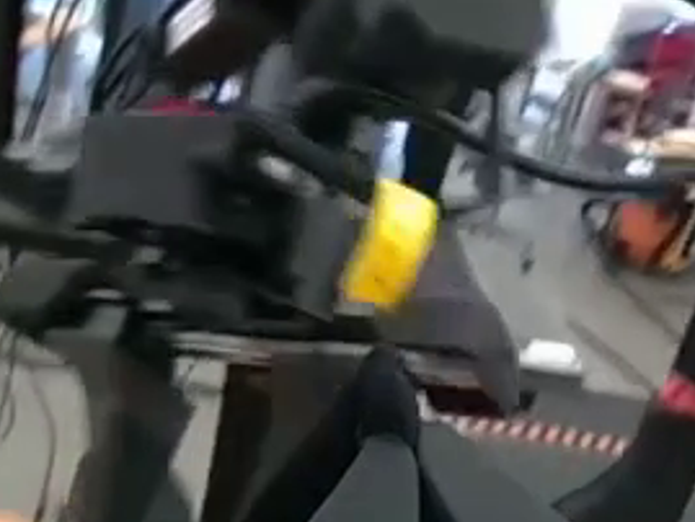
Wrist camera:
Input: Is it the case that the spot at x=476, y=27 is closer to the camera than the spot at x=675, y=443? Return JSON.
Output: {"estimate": true}
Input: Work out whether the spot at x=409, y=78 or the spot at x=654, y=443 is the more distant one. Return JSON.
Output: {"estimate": "spot at x=654, y=443"}
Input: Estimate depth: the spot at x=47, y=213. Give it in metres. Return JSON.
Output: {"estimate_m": 0.939}
